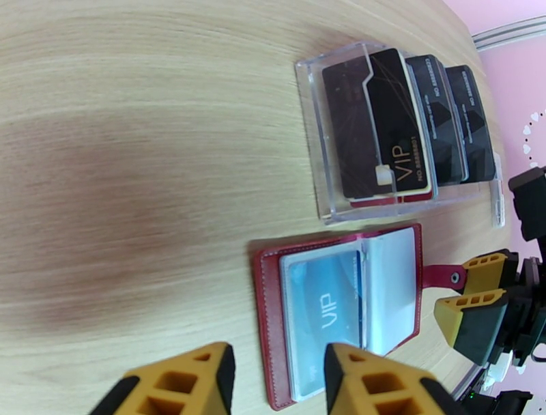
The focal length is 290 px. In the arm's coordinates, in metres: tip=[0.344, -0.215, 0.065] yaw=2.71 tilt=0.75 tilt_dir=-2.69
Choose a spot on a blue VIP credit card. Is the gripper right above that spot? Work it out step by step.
Blue VIP credit card: pixel (321, 280)
Where the gripper would land: (222, 314)
Gap right in the image ~ 0.054 m
Gap up in the image ~ 0.016 m
Image right, in the arm's axes = (cos(yaw), sin(yaw)) = (cos(2.71), sin(2.71)) = (-0.908, 0.418)
Image up, in the arm's axes = (-sin(yaw), cos(yaw)) = (-0.418, -0.908)
Move = gap right * image right + gap up * image up = 0.054 * (-0.908, 0.418) + 0.016 * (-0.418, -0.908) = (-0.056, 0.008) m
New position = tip + move = (0.344, -0.215) + (-0.056, 0.008) = (0.288, -0.207) m
Distance to move = sqrt((-0.056)**2 + 0.008**2) = 0.057 m
Lined up (within 0.02 m)? 0.057 >= 0.02, so no
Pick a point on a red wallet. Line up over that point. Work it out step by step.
Red wallet: pixel (435, 276)
Where the gripper would land: (222, 314)
Gap right in the image ~ 0.187 m
Gap up in the image ~ 0.003 m
Image right, in the arm's axes = (cos(yaw), sin(yaw)) = (cos(2.71), sin(2.71)) = (-0.908, 0.418)
Image up, in the arm's axes = (-sin(yaw), cos(yaw)) = (-0.418, -0.908)
Move = gap right * image right + gap up * image up = 0.187 * (-0.908, 0.418) + 0.003 * (-0.418, -0.908) = (-0.171, 0.075) m
New position = tip + move = (0.344, -0.215) + (-0.171, 0.075) = (0.173, -0.140) m
Distance to move = sqrt((-0.171)**2 + 0.075**2) = 0.187 m
Lined up before the move (within 0.02 m)? 0.187 >= 0.02, so no
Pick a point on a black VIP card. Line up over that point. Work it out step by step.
Black VIP card: pixel (476, 137)
Where the gripper would land: (222, 314)
Gap right in the image ~ 0.152 m
Gap up in the image ~ 0.109 m
Image right, in the arm's axes = (cos(yaw), sin(yaw)) = (cos(2.71), sin(2.71)) = (-0.908, 0.418)
Image up, in the arm's axes = (-sin(yaw), cos(yaw)) = (-0.418, -0.908)
Move = gap right * image right + gap up * image up = 0.152 * (-0.908, 0.418) + 0.109 * (-0.418, -0.908) = (-0.184, -0.035) m
New position = tip + move = (0.344, -0.215) + (-0.184, -0.035) = (0.160, -0.250) m
Distance to move = sqrt((-0.184)**2 + (-0.035)**2) = 0.187 m
Lined up before the move (within 0.02 m)? 0.187 >= 0.02, so no
